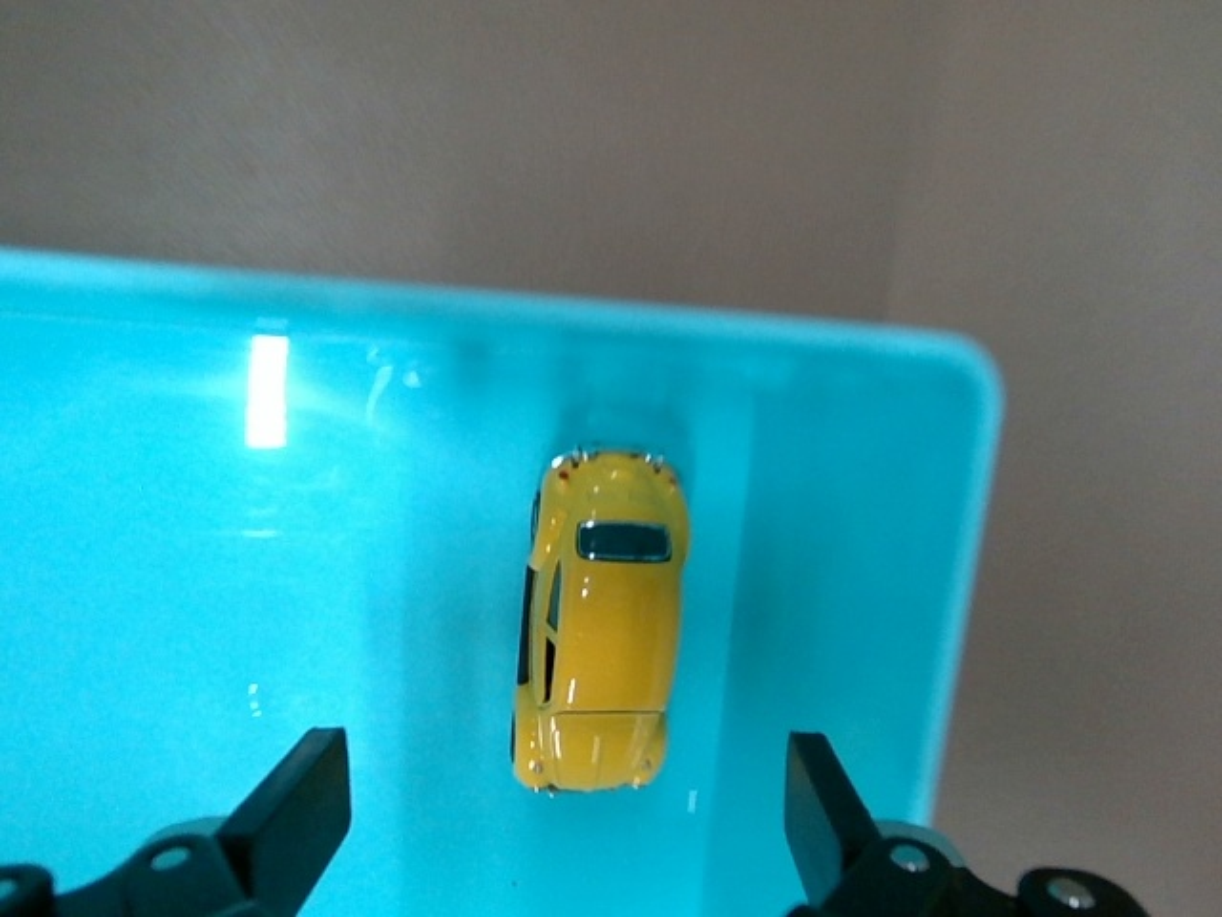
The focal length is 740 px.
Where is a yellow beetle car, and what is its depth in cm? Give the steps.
Position in the image: (608, 520)
Edge pixels: (583, 789), (618, 450)
Size in the image = sqrt((618 - 583)^2 + (789 - 450)^2) = 341 px
True size: about 8.8 cm
Distance = focal length * true size / size in the image = 740 * 8.8 / 341 = 19.1 cm
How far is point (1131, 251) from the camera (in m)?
0.240
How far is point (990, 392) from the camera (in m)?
0.163
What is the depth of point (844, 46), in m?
0.211
